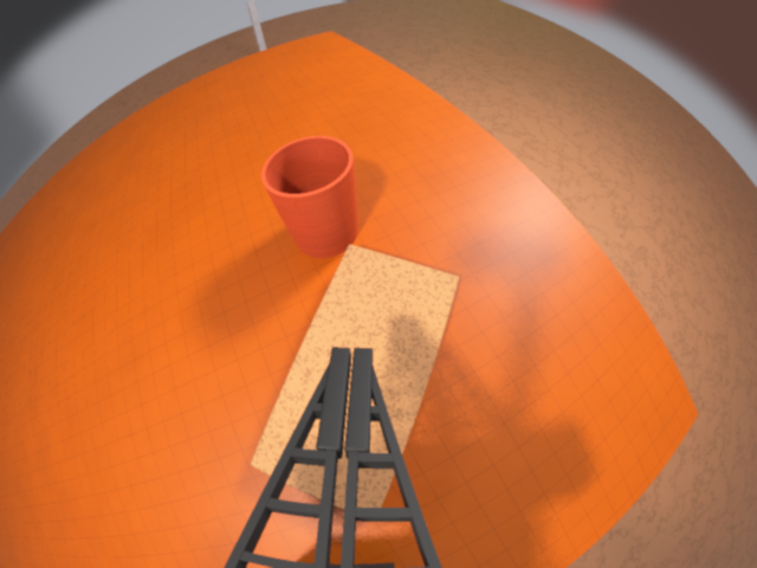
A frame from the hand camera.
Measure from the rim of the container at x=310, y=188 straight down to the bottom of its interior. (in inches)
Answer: 3.1 inches
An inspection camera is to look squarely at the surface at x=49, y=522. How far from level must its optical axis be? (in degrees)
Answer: 90°
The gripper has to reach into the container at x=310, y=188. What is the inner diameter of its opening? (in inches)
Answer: 2.4 inches
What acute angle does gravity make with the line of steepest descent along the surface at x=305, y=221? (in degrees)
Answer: 2°
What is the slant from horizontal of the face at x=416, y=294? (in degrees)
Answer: 0°
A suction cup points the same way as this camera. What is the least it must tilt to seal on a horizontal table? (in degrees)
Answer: 27°
